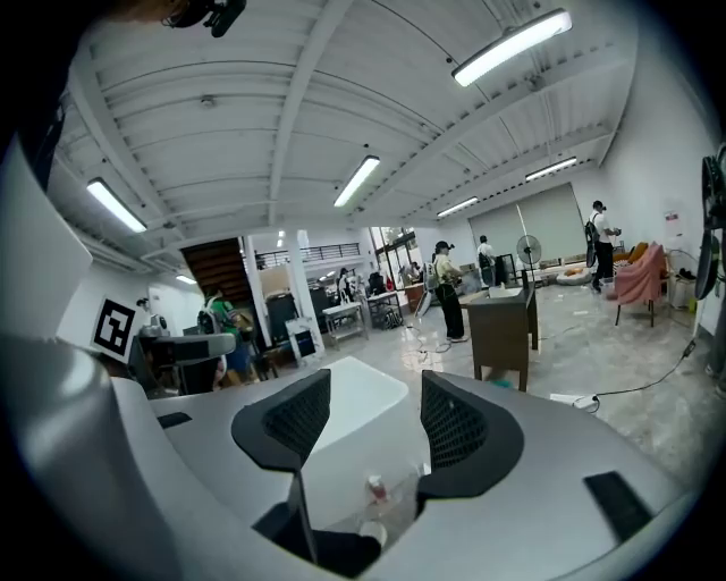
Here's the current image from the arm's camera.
From where the picture was taken, pixel (405, 309) is about 5.32m away.
From the lens, pixel (336, 380) is about 1.04m away.
The tub located at (363, 397) lies at roughly 0.81m from the camera.
Between pixel (481, 168) and pixel (389, 371), the nearer to the camera turns out to be pixel (389, 371).
